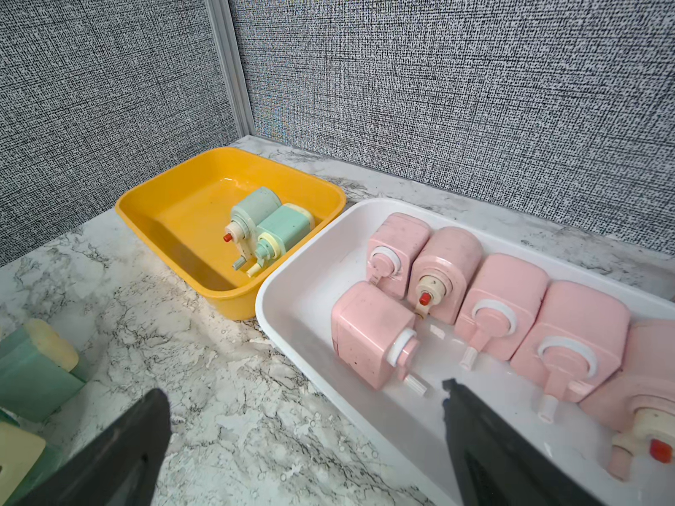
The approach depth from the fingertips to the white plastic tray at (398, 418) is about 0.11 m.
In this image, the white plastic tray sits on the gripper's right.
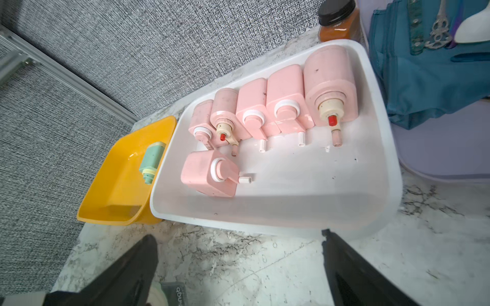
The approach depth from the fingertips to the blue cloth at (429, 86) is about 0.13 m.
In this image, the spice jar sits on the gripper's right.
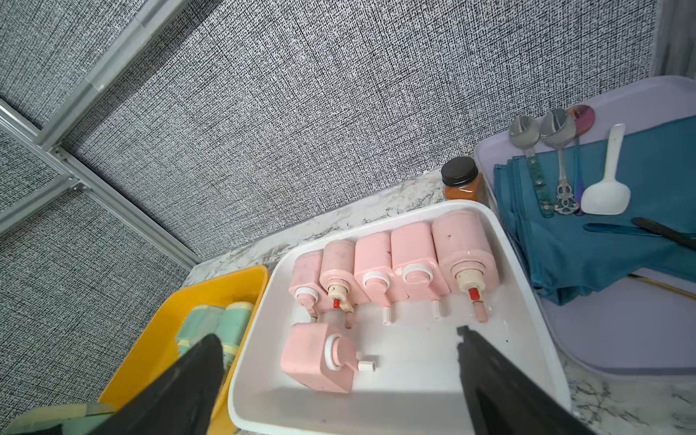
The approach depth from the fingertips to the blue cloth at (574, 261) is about 0.14 m.
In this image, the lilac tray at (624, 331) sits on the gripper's right.
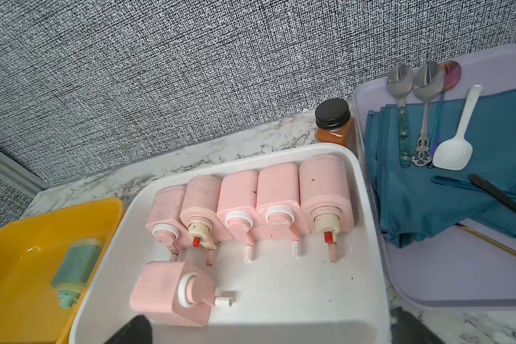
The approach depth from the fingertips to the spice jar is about 0.25 m.
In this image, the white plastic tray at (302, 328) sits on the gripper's right.
